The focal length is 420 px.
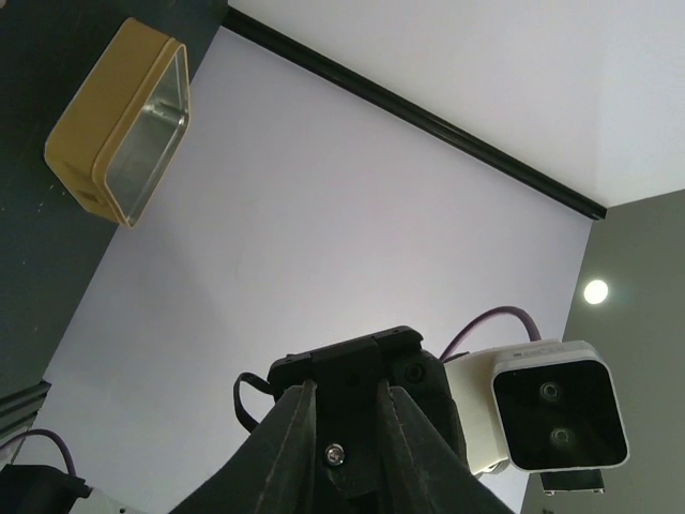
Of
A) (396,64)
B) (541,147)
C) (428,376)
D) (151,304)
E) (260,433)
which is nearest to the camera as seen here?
(260,433)

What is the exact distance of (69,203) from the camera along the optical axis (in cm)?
47.9

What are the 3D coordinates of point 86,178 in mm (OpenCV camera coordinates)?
(-250, -79, 403)

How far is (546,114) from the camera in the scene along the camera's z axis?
0.773 meters

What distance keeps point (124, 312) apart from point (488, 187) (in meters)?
0.773

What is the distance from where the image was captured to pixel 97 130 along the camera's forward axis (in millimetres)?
395

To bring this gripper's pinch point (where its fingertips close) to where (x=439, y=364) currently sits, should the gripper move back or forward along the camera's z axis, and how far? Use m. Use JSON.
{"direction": "forward", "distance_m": 0.063}

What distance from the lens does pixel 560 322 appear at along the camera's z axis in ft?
3.090

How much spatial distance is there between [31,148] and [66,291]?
283 mm

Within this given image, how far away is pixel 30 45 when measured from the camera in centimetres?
31.3

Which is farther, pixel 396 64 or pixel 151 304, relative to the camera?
pixel 396 64

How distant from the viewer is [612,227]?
3.042 ft

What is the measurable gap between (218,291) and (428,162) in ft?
1.681

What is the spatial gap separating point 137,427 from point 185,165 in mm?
461

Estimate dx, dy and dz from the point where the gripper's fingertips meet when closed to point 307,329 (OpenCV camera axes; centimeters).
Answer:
(-7.0, 9.7, 69.4)

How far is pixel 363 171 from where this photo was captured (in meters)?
0.866

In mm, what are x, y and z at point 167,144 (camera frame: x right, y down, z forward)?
(-251, -164, 593)

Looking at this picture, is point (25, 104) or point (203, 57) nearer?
point (25, 104)

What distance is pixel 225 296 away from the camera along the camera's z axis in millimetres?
757

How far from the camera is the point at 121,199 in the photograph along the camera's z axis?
1.826ft

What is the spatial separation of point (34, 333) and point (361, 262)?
1.756ft

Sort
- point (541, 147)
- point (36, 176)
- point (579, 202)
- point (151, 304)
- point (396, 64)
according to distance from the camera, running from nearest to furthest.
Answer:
point (36, 176) → point (151, 304) → point (396, 64) → point (541, 147) → point (579, 202)

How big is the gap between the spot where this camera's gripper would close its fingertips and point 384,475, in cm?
1.8

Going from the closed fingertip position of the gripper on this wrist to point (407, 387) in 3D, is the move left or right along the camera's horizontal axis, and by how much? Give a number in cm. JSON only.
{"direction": "right", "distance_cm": 2.3}

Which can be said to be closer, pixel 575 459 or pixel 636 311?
pixel 575 459

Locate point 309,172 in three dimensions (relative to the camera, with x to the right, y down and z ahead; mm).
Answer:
(-69, -172, 834)

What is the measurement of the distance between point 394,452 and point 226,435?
0.744 meters
